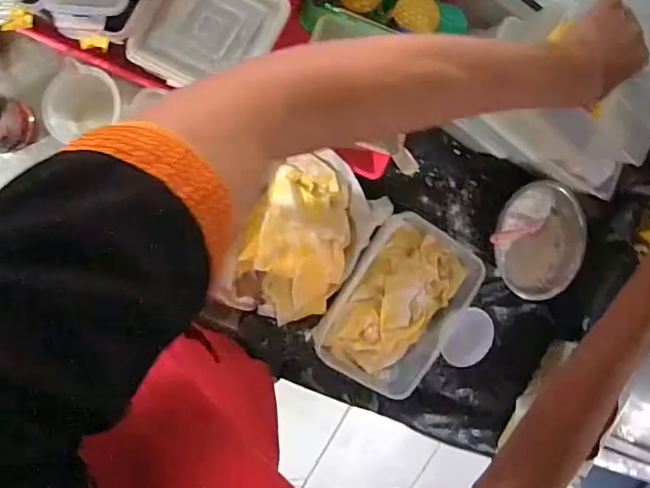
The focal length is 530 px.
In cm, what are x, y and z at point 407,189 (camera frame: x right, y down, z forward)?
(12.0, -7.8, 76.0)

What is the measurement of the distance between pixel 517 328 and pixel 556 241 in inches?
6.19

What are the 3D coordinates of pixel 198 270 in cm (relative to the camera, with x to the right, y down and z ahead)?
(-5.4, 1.2, 22.2)

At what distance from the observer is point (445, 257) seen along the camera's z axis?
0.784 m

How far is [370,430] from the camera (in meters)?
1.804

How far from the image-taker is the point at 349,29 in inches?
22.89

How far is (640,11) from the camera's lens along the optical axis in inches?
19.04

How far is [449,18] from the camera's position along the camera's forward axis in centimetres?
59.9

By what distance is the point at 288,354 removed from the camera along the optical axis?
75.0cm

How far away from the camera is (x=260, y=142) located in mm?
264

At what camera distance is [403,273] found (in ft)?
2.442

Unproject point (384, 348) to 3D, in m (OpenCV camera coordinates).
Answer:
(0.088, 0.153, 0.760)

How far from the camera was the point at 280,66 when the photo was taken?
0.268m

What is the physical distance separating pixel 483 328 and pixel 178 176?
25.49 inches
